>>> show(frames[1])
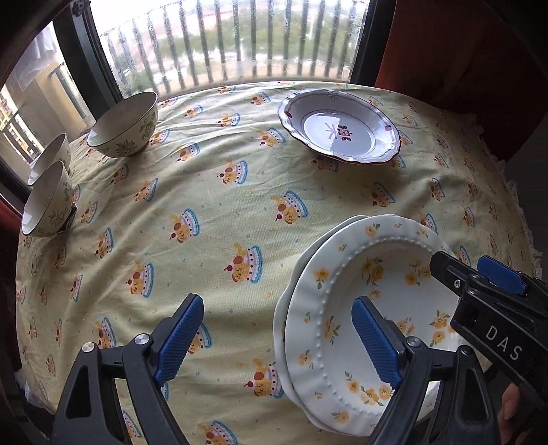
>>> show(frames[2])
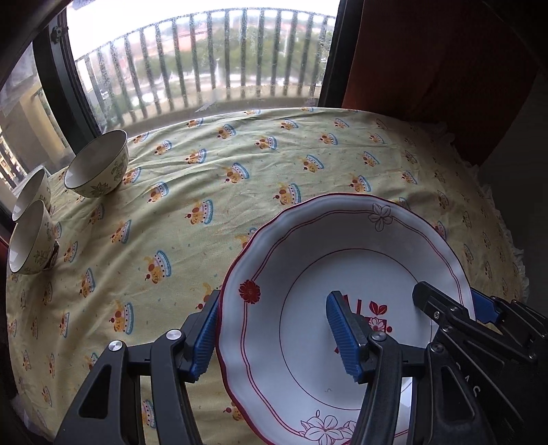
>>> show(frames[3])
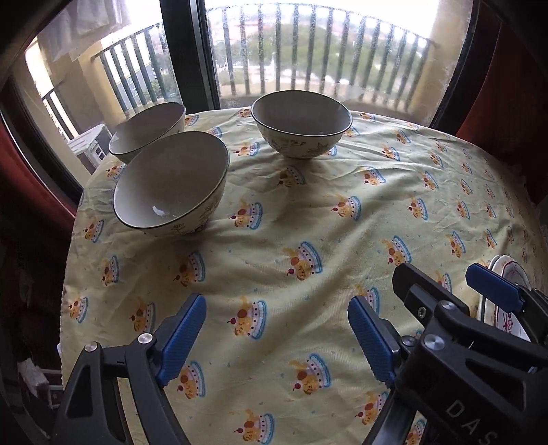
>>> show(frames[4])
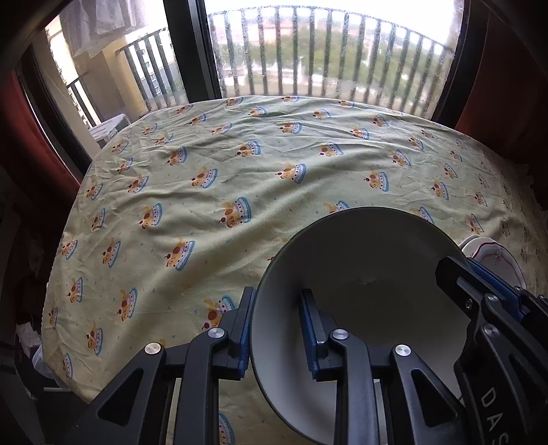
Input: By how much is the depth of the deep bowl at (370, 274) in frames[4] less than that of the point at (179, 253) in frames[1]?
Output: 8 cm.
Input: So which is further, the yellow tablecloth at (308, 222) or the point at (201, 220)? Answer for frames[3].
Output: The yellow tablecloth at (308, 222).
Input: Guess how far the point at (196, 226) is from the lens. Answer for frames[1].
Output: Approx. 22 cm.
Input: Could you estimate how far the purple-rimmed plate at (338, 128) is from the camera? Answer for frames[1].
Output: Approx. 28 cm.
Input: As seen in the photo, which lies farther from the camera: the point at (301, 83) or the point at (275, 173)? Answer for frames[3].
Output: The point at (301, 83).
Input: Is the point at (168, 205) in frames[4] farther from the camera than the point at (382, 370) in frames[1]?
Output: Yes.
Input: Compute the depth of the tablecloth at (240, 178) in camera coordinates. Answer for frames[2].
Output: Approx. 28 cm.
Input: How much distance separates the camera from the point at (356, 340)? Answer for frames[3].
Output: Approx. 18 cm.
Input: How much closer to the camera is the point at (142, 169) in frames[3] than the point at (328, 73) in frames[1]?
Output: 138 cm.
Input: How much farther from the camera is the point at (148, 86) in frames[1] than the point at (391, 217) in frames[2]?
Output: 122 cm.
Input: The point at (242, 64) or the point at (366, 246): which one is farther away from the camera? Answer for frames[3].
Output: The point at (242, 64).
